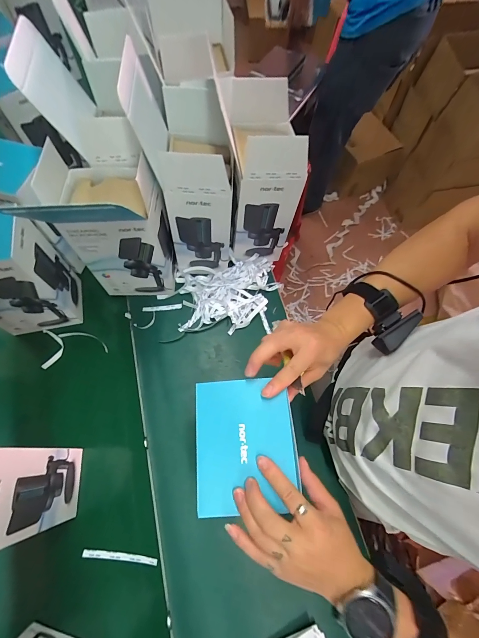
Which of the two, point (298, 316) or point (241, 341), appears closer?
point (241, 341)

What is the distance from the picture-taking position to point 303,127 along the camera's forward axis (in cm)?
120.3

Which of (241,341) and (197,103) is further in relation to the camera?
(241,341)

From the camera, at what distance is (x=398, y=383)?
1.110 feet

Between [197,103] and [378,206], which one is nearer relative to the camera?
[197,103]

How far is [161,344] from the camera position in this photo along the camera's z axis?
605 mm

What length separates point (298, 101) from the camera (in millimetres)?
953

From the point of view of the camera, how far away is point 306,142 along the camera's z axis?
0.462 m

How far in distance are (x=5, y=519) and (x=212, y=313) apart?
464 millimetres

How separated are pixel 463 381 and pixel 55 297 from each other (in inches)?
24.61

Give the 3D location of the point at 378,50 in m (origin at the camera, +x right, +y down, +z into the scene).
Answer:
(0.435, -0.843, 0.992)

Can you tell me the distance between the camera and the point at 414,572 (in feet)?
2.041

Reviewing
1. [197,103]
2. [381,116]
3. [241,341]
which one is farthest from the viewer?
[381,116]

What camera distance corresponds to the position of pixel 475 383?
0.262 metres

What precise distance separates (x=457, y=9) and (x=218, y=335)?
1.637m

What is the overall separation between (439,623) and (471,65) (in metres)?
2.077

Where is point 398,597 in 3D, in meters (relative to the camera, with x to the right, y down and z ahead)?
(0.159, 0.280, 0.269)

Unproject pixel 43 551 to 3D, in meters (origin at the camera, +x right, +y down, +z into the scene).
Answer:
(-0.375, 0.446, 0.496)

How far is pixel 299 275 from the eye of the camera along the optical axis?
64.04 inches

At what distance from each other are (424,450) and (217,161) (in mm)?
451

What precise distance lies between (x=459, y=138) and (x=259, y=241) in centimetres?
140.7

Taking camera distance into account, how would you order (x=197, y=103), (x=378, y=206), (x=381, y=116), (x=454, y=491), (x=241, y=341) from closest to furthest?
(x=454, y=491) < (x=197, y=103) < (x=241, y=341) < (x=381, y=116) < (x=378, y=206)

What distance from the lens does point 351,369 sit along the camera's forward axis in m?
0.465
